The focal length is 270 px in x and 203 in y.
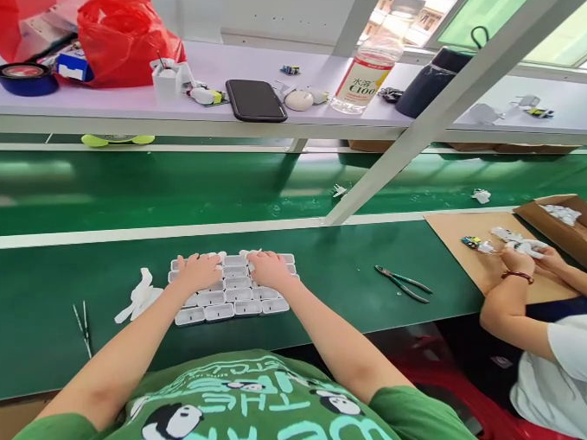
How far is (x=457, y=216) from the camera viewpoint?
1.032 metres

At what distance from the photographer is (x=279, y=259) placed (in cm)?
64.2

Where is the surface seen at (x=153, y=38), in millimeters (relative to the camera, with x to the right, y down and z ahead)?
(-198, -341, 318)

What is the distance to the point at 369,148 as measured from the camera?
116.8cm

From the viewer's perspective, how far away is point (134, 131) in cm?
81.4

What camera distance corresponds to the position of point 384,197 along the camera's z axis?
3.447ft

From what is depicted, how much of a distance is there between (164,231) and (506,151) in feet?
5.691

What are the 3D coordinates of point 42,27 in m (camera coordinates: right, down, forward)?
(-0.354, -0.360, 0.293)

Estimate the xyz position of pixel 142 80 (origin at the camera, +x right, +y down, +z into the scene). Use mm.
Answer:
(-224, -273, 342)

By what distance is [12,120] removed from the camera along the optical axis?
70.6 cm

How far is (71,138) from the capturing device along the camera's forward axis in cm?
77.5

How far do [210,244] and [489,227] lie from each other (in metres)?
0.961

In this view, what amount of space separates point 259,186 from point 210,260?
42.8 cm

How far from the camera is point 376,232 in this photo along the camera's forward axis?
896 mm

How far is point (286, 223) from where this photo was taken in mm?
824
